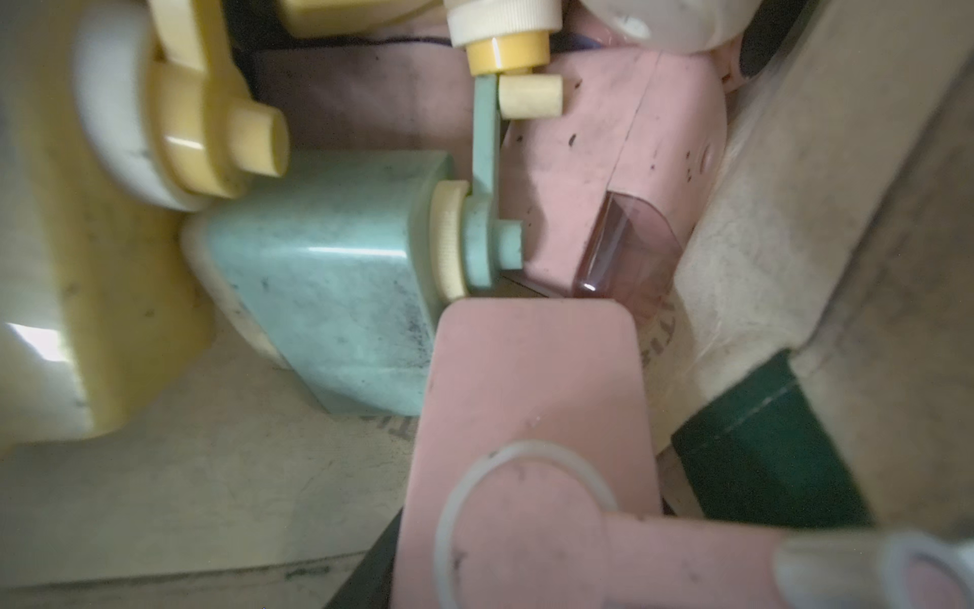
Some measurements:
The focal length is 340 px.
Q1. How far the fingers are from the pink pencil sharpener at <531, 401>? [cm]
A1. 3.7

